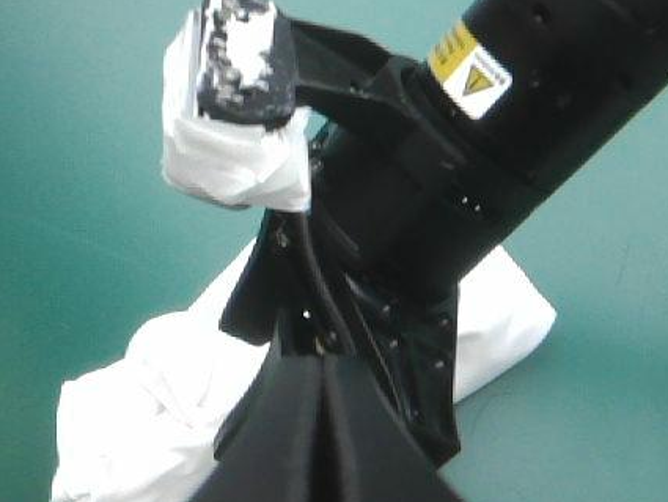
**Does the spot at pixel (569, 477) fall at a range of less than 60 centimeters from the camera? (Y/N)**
Y

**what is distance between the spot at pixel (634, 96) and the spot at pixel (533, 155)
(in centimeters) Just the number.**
3

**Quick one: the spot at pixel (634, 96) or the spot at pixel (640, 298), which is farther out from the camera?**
spot at pixel (640, 298)

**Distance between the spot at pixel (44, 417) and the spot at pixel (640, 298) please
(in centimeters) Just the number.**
34

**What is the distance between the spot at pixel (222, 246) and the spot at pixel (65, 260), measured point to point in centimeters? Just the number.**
10

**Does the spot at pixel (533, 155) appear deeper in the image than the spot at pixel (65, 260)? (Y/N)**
N

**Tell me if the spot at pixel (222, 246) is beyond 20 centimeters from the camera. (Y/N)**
Y

